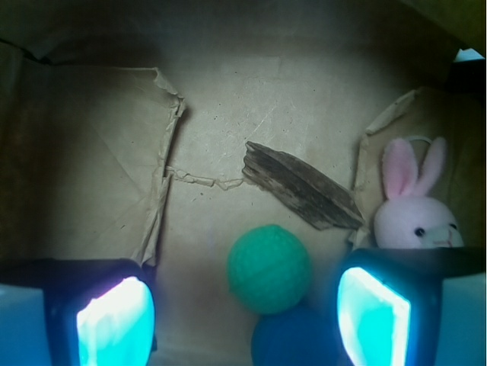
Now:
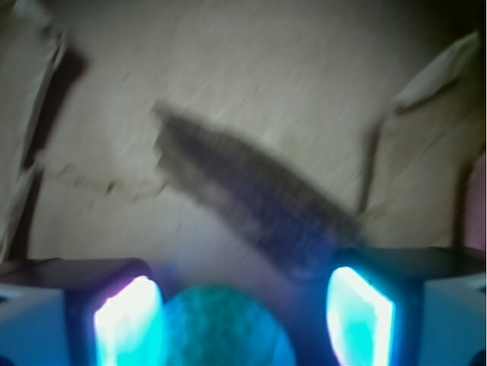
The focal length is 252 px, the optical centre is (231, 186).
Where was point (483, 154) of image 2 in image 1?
[423, 152]
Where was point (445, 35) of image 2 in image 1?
[404, 79]
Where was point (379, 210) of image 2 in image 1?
[361, 186]
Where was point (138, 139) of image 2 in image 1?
[226, 155]
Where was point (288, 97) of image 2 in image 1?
[309, 126]
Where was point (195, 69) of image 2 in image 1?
[255, 112]
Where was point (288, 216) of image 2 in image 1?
[314, 191]
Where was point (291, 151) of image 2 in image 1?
[312, 156]
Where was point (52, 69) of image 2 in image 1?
[175, 118]
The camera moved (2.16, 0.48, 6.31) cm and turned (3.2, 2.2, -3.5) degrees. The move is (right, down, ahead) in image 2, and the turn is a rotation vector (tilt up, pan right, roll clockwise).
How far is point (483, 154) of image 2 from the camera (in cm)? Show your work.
Match in image 1: (423, 152)
Lens distortion: too large to triangulate
Depth ≈ 6.5 cm
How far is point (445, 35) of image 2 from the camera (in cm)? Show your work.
Match in image 1: (404, 79)
Lens distortion: too large to triangulate
Depth ≈ 7.3 cm
